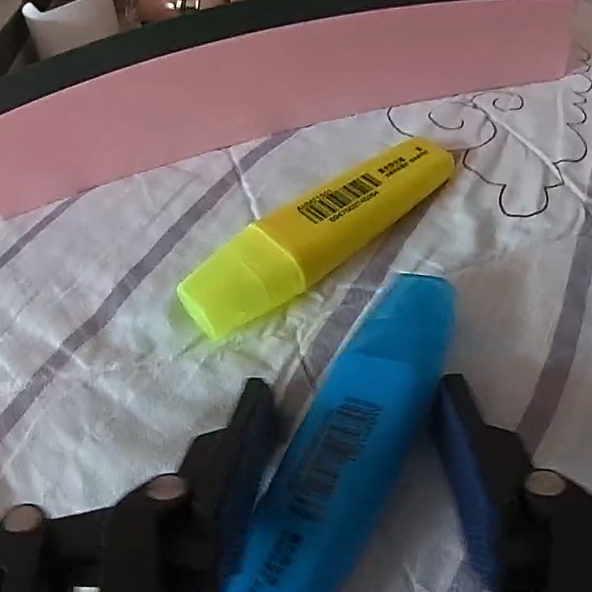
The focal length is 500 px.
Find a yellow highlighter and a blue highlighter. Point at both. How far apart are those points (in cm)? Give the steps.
Yellow highlighter: at (318, 232), depth ≈ 14.1 cm
Blue highlighter: at (346, 459), depth ≈ 9.6 cm
Offset across the image ≈ 4.9 cm
Depth offset = 14.1 - 9.6 = 4.5 cm
Straight-line distance = sqrt(offset across the image^2 + depth offset^2) = sqrt(4.9^2 + 4.5^2) = 6.7 cm
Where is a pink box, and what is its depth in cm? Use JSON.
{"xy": [280, 94], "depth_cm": 18.9}
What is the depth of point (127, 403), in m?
0.119
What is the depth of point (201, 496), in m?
0.076
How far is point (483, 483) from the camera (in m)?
0.078
